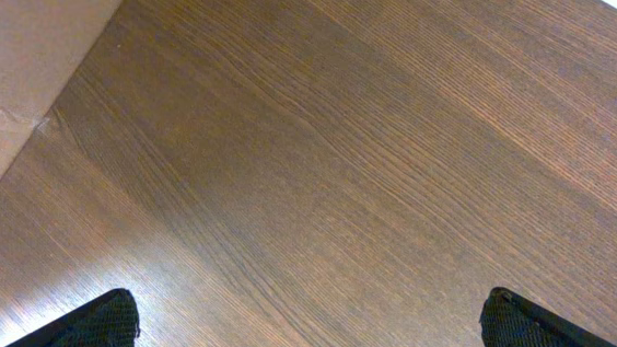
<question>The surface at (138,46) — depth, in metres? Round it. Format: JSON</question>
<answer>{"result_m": 0.42}</answer>
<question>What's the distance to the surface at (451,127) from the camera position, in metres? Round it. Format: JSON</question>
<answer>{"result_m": 0.34}</answer>
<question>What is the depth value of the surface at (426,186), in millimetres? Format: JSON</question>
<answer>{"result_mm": 338}</answer>
